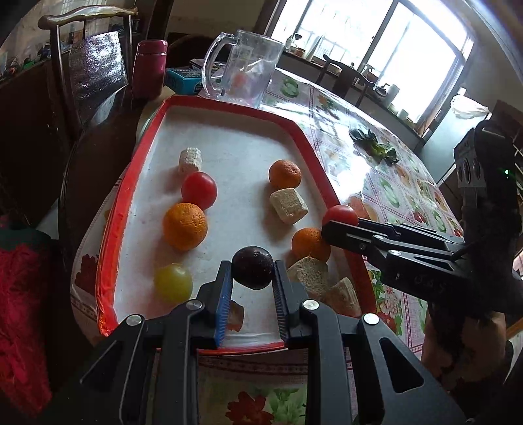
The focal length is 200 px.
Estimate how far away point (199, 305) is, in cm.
7.8
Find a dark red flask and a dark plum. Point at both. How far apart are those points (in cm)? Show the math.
Dark red flask: at (149, 69), depth ≈ 28.1 cm
Dark plum: at (252, 267), depth ≈ 11.2 cm
Gap in the image plane ≈ 37.6 cm
Depth gap = 28.1 - 11.2 = 16.9 cm
Straight-line distance = sqrt(gap in the image plane^2 + depth gap^2) = sqrt(37.6^2 + 16.9^2) = 41.2 cm
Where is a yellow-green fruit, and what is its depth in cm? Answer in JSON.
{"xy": [172, 283], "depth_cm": 10.9}
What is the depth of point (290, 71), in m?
1.287
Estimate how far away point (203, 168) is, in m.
0.208
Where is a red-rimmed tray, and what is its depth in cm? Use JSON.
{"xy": [112, 235], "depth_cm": 11.1}
